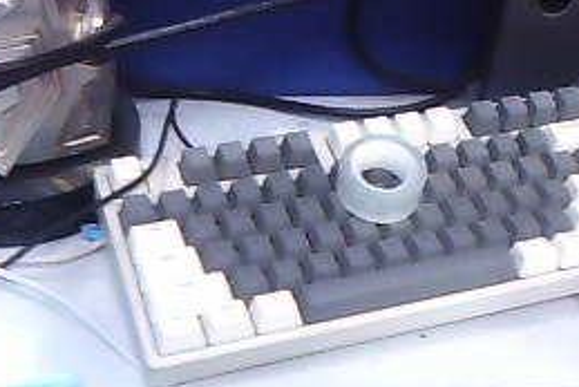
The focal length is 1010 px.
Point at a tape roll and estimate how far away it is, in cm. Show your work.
Position in the image: (381, 166)
Endpoints: (336, 178), (425, 178)
Apparent size = 425 - 336 = 89 px
Actual size ≈ 4.7 cm
Distance from the camera = focal length × actual size / apparent size = 1010 × 4.7 / 89 = 53.3 cm
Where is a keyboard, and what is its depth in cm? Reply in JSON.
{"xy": [247, 267], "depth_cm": 50.0}
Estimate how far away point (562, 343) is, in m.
0.531
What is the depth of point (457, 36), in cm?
69.2
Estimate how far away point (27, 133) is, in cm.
53.7
